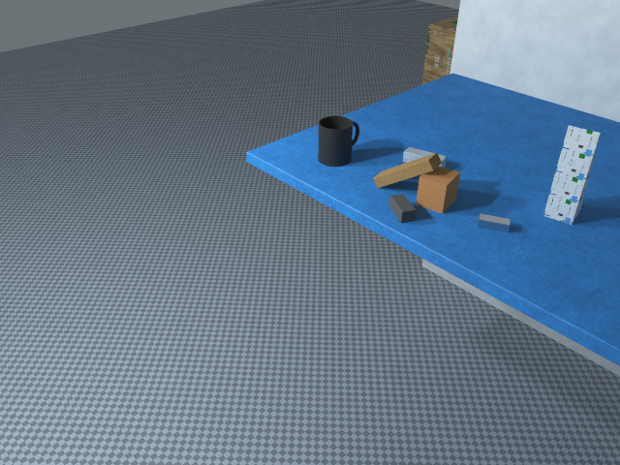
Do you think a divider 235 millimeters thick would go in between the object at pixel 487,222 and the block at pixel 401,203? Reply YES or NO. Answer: NO.
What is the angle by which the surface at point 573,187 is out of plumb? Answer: 0°.
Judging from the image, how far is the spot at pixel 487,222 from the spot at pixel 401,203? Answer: 173 millimeters.
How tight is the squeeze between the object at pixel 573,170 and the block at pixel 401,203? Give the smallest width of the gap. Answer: 269 millimeters.
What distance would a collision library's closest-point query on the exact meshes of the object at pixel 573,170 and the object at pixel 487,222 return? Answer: 92 millimeters.
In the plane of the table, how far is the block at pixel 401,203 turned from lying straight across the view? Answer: 74°.
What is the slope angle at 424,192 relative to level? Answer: 90°.
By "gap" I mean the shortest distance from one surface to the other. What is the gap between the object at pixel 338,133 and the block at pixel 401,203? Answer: 203 millimeters.
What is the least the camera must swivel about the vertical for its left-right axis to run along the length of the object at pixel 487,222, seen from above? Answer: 20°.
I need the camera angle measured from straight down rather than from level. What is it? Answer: 56°.
